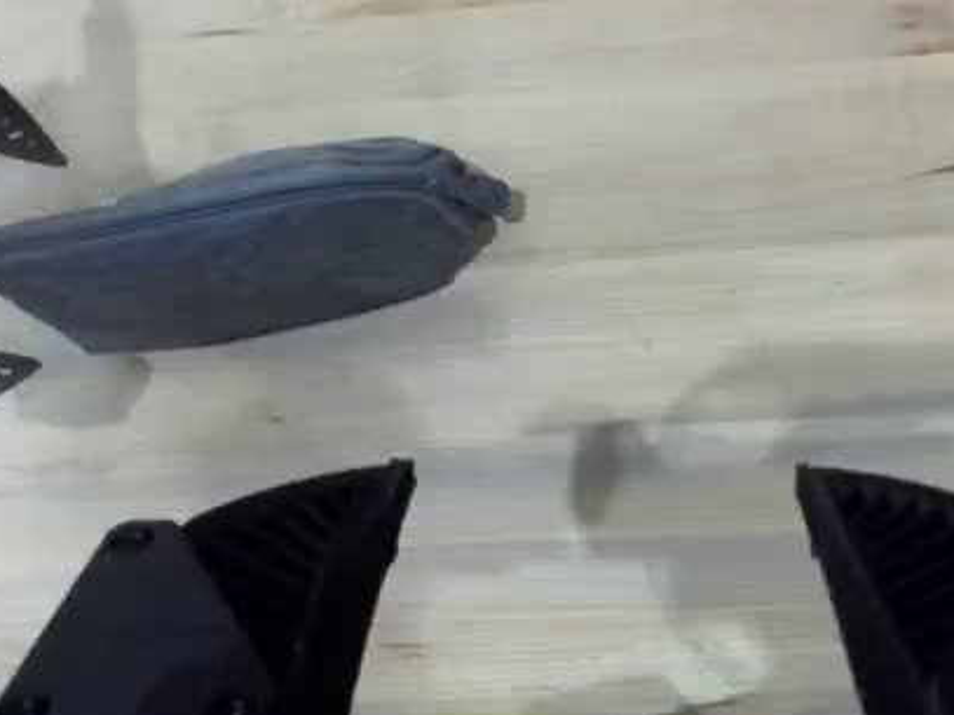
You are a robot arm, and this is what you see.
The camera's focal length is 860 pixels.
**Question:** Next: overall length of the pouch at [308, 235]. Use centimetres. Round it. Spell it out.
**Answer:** Twenty-four centimetres.

